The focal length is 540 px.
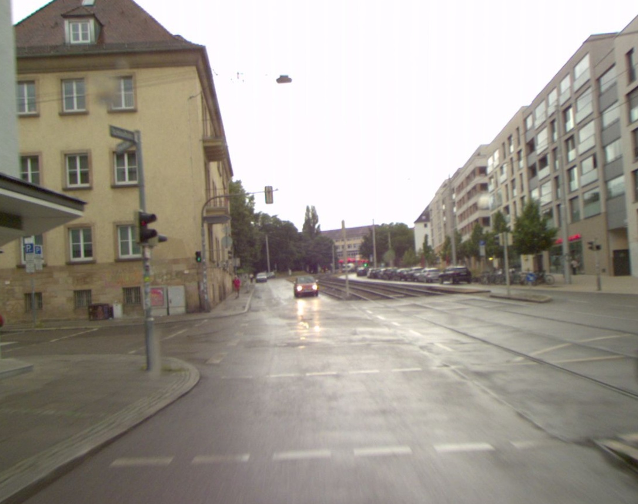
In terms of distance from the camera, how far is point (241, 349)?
1332cm

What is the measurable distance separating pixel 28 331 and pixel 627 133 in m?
41.0

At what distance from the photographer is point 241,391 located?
811 cm

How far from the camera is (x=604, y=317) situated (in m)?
12.9

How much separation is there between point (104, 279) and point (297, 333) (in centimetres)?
1463

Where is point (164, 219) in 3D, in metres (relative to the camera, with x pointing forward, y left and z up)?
(27.45, 7.81, 1.55)

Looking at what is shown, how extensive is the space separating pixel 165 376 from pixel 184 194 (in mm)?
19421

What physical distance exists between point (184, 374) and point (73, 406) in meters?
2.66

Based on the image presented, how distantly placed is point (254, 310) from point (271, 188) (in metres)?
6.38

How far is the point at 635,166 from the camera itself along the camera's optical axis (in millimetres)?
39230

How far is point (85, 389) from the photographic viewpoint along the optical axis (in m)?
8.17

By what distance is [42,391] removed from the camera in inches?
317

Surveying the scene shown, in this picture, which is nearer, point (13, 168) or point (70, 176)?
point (13, 168)

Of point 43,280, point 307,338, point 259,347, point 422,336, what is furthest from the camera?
point 43,280

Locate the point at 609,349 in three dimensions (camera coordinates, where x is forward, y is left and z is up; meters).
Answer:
(8.57, -4.76, -1.61)

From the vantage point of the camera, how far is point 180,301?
1055 inches

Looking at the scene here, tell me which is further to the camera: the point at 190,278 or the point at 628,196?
the point at 628,196

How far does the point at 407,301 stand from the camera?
2368cm

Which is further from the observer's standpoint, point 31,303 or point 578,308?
point 31,303

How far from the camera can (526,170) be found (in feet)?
211

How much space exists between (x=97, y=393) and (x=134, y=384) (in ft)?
2.07

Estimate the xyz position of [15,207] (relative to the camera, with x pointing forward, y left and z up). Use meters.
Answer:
(7.72, 4.28, 0.60)

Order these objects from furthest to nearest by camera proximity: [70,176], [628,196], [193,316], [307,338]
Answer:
[628,196] > [70,176] > [193,316] > [307,338]
